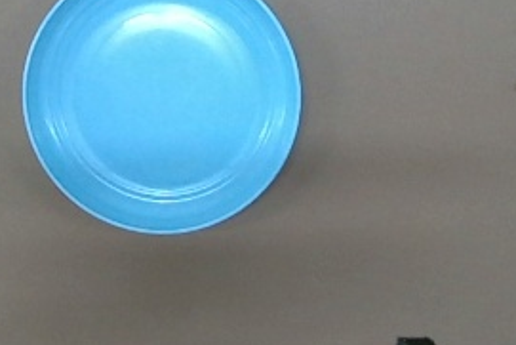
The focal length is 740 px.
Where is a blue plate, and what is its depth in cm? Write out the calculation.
Pixel: (164, 81)
Opposite edges: (23, 96), (299, 96)
Apparent size = 299 - 23 = 276 px
True size ≈ 19.7 cm
Distance = focal length · true size / apparent size = 740 · 19.7 / 276 = 52.8 cm
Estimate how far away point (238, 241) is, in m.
0.557
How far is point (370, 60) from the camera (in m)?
0.543
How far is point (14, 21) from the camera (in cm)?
54.4
